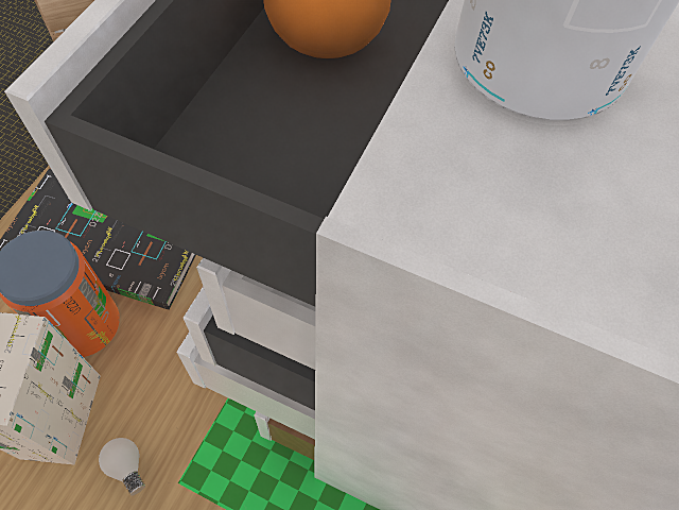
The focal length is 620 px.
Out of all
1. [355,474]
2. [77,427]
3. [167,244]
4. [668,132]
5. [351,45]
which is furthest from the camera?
[167,244]

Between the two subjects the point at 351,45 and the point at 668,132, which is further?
the point at 351,45

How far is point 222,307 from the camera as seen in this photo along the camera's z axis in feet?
1.206

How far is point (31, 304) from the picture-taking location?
1.892 feet

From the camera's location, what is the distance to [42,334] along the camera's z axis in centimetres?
54.6

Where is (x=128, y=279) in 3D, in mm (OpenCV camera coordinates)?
(-247, 29, 729)

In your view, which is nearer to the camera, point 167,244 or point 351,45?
point 351,45

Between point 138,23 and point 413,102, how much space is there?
14.8cm

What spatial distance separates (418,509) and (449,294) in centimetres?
39.2

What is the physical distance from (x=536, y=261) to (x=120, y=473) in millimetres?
531

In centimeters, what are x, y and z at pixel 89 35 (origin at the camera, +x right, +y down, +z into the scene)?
(-11.2, -9.8, 27.9)

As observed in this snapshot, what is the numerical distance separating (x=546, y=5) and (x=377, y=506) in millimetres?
536

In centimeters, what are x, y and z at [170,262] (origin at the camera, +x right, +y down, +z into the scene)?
(-20.2, 1.0, 74.2)

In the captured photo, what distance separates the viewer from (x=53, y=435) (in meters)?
0.586

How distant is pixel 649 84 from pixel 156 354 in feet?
1.924

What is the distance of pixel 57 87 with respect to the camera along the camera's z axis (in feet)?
0.894

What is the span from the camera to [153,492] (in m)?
0.632

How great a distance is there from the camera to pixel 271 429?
61.2 centimetres

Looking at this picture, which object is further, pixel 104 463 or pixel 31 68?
pixel 104 463

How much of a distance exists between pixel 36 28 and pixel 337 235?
197.1 centimetres

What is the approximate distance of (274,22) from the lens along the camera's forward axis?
36.1 centimetres

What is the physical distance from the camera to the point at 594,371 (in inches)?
8.42

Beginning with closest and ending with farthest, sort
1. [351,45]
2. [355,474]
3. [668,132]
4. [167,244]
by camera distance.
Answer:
[668,132]
[351,45]
[355,474]
[167,244]
